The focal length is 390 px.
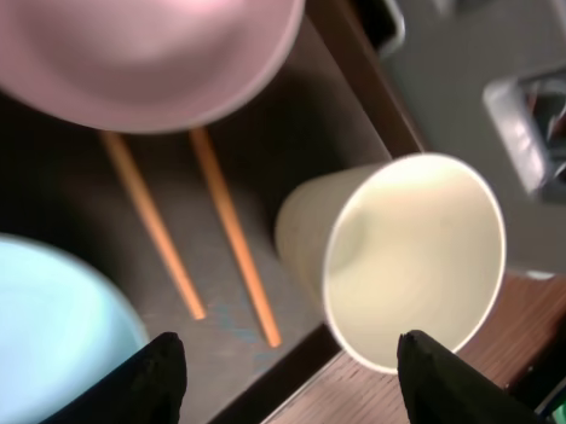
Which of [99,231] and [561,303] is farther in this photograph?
[561,303]

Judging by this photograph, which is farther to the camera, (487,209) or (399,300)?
(399,300)

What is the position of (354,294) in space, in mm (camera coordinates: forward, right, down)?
(184, 34, 39)

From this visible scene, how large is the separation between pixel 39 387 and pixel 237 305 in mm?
93

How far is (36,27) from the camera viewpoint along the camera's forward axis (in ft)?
0.482

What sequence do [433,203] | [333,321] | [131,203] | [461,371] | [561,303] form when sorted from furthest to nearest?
[561,303]
[131,203]
[433,203]
[333,321]
[461,371]

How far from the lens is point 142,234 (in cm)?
18.2

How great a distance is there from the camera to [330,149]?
8.14 inches

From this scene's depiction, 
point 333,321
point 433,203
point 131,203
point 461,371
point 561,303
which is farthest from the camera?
point 561,303

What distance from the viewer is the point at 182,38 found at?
0.171 m

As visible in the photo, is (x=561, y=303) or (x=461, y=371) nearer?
(x=461, y=371)

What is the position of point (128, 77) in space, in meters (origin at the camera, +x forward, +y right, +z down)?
(0.160, -0.063, -0.055)

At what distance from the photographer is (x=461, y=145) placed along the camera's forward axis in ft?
0.641

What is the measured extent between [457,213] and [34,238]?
17.5 cm

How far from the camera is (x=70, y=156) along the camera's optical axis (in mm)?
170

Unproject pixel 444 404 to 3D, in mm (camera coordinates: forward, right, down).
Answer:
(69, 29, 34)

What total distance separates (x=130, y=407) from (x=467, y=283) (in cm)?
12.8

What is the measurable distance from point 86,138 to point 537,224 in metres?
0.214

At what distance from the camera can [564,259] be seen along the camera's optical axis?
0.189m

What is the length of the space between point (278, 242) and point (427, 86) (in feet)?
0.341

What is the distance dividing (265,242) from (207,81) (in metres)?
0.084

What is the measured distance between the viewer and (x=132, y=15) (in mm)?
165

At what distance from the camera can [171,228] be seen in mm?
186
